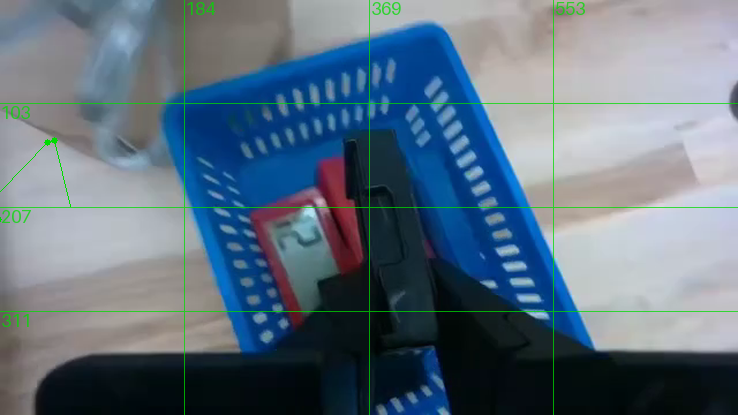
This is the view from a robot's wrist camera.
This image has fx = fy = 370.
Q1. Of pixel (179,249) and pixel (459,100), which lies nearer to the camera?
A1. pixel (459,100)

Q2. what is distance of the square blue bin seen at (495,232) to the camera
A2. ~6.3 inches

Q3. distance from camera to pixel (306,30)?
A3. ~8.2 inches

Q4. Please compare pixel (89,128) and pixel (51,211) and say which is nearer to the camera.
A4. pixel (89,128)

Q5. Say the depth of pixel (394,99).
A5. ~7.2 inches

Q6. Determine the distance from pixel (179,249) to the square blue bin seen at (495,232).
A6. ~5.7 inches

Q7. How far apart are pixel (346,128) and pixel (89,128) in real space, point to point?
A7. ~4.3 inches

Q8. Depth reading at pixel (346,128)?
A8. ~7.6 inches

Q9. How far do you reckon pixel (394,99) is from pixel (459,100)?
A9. ~1.6 inches

